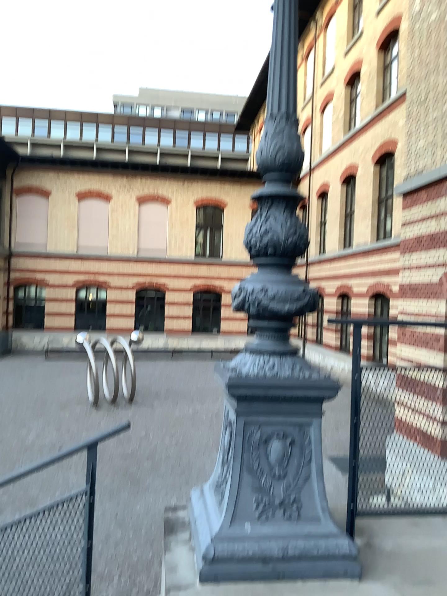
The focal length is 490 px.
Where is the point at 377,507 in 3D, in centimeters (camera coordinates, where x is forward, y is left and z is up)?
(228, -71, -100)

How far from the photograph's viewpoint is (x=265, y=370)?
6.46ft

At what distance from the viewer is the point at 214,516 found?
199 centimetres

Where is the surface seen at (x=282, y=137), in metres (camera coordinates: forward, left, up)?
(2.15, -0.26, 0.67)

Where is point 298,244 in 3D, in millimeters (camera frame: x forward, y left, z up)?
(2113, -322, 201)

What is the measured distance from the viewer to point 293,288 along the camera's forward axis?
2016 mm

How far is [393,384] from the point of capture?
2268mm

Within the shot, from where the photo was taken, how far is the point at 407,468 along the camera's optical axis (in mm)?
2273

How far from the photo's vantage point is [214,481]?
7.07ft

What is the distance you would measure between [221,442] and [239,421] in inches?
9.0

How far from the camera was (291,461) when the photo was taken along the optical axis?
2008 mm

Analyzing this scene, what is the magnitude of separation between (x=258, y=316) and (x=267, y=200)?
1.67ft

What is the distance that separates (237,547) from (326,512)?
1.91 feet

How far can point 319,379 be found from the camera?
1999 millimetres

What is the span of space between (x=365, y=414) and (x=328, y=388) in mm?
359

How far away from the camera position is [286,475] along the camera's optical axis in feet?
6.56
